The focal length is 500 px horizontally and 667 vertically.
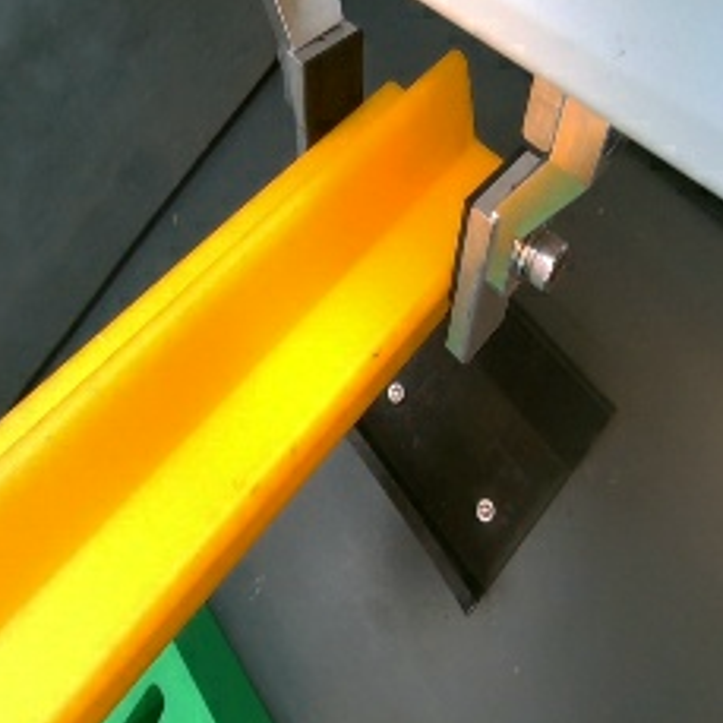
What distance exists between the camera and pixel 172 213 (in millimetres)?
407

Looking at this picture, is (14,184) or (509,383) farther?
(14,184)

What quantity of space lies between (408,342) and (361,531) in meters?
0.201

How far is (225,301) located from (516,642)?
0.773 feet

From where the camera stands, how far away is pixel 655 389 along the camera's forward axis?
28.0cm

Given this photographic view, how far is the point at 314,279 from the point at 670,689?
0.253 metres

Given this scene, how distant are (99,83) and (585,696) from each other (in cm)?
44.1

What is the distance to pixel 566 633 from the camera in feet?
0.881

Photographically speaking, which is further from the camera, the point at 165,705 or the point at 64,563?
the point at 165,705

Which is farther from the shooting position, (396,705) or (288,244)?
(396,705)

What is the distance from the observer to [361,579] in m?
0.305

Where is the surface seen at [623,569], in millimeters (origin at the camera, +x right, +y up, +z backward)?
(142, -85, -267)

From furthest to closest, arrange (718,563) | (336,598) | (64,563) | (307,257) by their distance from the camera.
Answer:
(336,598)
(718,563)
(307,257)
(64,563)

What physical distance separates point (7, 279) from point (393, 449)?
0.317 m

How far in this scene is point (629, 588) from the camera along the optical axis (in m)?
0.264

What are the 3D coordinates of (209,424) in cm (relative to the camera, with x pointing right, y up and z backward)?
(-3.5, -1.1, -11.5)

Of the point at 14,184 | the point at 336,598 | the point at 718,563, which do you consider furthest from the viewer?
the point at 14,184

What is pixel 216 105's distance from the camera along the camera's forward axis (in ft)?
1.297

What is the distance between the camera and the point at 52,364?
41.1 centimetres

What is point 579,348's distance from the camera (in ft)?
0.971

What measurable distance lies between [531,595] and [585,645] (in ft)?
0.105

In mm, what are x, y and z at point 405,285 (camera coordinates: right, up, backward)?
(12, 15, -131)

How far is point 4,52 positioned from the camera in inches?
13.60
